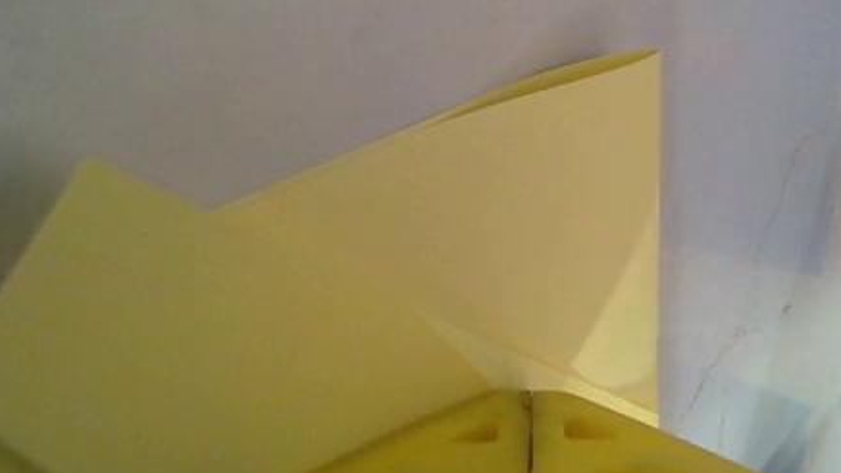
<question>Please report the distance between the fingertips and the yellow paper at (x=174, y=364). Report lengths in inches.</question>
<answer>1.9 in</answer>
